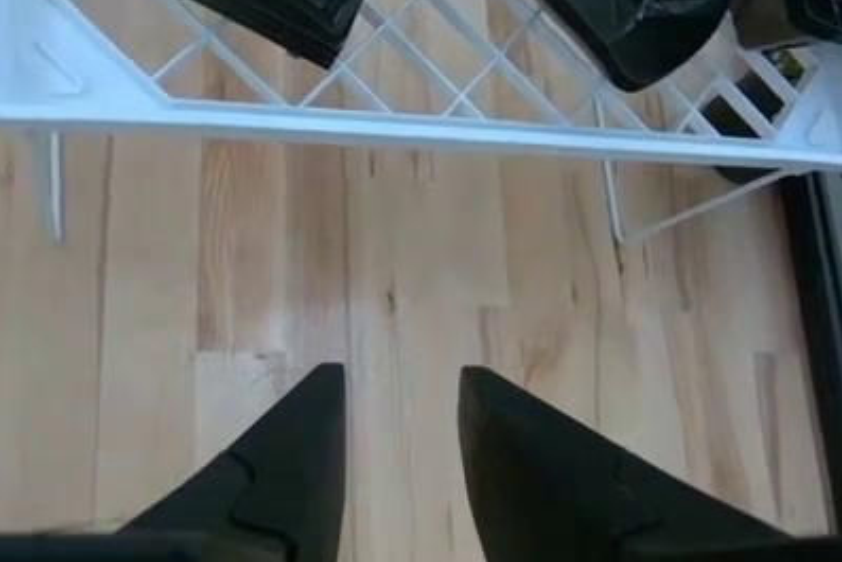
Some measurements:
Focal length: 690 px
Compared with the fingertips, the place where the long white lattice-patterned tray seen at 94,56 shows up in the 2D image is higher.
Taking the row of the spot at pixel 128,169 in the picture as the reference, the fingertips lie below it.
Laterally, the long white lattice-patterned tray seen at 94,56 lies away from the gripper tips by 8.3 centimetres left.
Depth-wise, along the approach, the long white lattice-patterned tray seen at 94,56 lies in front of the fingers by 11.0 centimetres.
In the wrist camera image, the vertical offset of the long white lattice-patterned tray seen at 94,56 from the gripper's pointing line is 4.5 centimetres up.
